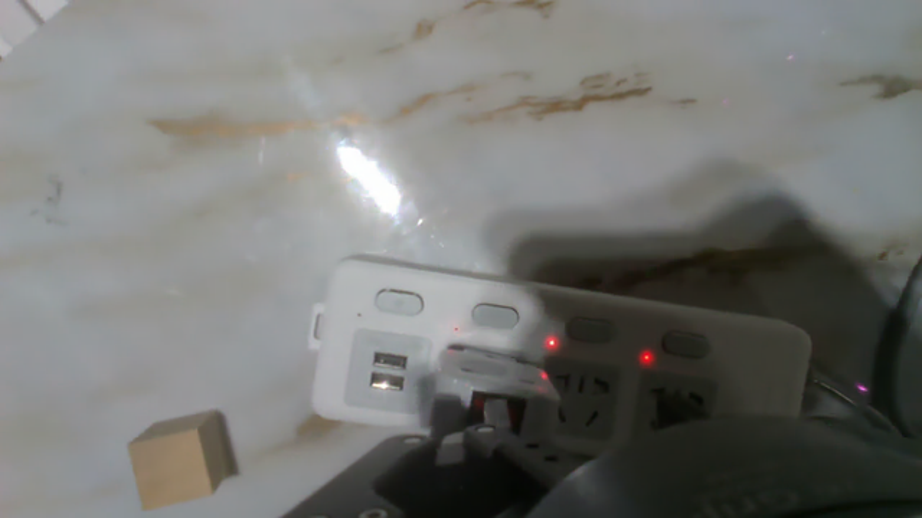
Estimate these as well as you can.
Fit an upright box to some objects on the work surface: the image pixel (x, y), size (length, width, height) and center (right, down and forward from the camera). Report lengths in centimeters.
white power strip: [388, 337], [21.4, 7.0, 8.6], [4.5, 4.7, 27.1] cm
wooden block: [186, 458], [3.4, 3.3, 3.0], [-12.2, 8.6, 29.4] cm

